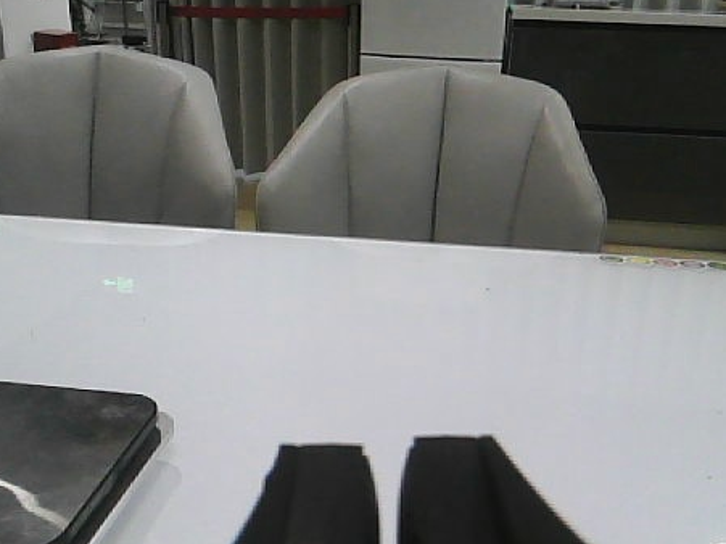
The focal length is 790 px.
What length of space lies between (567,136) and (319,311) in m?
0.53

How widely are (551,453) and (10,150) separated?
0.99m

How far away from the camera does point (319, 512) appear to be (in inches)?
4.08

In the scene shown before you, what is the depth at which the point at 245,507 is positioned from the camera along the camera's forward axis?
0.43m

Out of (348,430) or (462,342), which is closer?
(348,430)

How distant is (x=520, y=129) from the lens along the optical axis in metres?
1.11

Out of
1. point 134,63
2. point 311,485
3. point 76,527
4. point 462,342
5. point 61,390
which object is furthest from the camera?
point 134,63

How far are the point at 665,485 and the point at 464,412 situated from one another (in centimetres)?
13.3

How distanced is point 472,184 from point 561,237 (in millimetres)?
166

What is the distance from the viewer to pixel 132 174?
46.87 inches

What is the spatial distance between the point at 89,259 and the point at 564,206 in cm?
58.8

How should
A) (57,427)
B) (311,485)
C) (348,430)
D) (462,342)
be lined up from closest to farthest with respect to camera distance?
(311,485) → (57,427) → (348,430) → (462,342)

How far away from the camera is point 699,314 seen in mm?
711

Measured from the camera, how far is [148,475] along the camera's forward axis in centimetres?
45.7

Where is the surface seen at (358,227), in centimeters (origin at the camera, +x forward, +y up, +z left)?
(116.2, 6.5, 0.7)

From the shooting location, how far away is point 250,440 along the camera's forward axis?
1.630 ft

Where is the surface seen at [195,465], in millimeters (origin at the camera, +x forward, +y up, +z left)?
(467, -114, 99)

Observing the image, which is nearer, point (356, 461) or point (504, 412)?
point (356, 461)

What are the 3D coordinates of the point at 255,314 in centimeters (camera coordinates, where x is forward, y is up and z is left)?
(68.5, -3.7, 9.3)

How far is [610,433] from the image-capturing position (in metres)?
0.52

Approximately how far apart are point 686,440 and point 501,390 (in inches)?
4.95

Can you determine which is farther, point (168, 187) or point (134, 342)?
point (168, 187)

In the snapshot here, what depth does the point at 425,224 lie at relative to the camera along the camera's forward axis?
1173 mm
